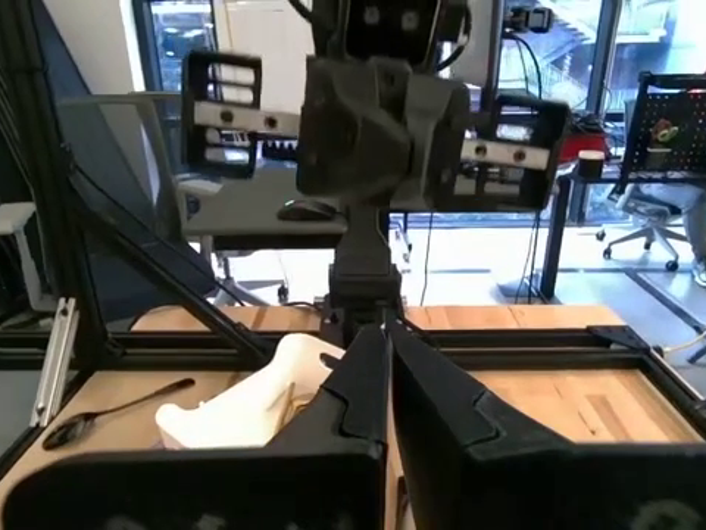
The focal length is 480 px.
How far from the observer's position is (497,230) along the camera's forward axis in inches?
141.28

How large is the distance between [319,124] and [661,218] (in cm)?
353.3

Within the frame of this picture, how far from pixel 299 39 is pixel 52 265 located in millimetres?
2662

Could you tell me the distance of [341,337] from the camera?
625 millimetres

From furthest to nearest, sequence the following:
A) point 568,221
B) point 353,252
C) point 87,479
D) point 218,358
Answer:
point 568,221 > point 218,358 > point 353,252 > point 87,479

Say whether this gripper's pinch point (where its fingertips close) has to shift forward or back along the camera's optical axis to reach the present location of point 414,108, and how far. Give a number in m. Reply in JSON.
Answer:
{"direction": "forward", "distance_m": 0.101}

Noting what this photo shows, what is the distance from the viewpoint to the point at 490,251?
128.89 inches

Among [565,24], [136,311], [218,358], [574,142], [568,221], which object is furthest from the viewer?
[568,221]

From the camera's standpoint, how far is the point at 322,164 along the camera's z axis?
0.207 meters

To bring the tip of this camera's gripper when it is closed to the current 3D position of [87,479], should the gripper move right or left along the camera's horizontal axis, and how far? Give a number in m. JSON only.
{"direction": "left", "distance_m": 0.029}

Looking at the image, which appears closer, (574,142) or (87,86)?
(574,142)

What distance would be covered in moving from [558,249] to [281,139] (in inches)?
101.97

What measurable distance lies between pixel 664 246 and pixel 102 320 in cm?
349.5

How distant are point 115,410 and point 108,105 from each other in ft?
5.738

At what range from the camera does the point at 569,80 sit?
3337 mm

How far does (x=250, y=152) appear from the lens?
0.239 m

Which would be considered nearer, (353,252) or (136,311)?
(353,252)

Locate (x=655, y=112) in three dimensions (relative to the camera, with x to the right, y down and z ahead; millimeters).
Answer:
(1191, -600, 1864)

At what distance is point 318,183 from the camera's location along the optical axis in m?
0.211

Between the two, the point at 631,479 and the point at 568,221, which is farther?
the point at 568,221

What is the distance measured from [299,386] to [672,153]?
2.032m

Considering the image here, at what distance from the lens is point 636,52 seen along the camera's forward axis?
3.236 meters

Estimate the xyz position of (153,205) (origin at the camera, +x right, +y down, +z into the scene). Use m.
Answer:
(-0.907, -0.271, 2.159)

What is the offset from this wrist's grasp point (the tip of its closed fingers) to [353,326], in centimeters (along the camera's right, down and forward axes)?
(-0.9, 5.9, 49.7)

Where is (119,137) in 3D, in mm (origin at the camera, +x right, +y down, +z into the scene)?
(-989, -539, 2006)

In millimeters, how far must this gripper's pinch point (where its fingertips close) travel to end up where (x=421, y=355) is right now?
22

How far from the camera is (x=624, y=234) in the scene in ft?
11.115
